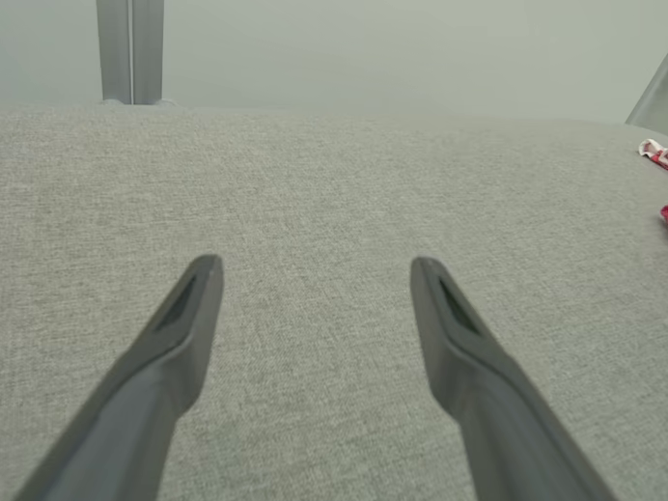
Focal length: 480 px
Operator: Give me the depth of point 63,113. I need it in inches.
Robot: 10.6 inches
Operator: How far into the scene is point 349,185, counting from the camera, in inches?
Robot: 10.4 inches
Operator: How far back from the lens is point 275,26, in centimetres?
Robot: 59.9 centimetres
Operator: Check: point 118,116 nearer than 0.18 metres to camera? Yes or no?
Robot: no
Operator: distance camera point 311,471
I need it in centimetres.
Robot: 13.6 centimetres
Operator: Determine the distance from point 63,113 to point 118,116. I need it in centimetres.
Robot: 3.1 centimetres
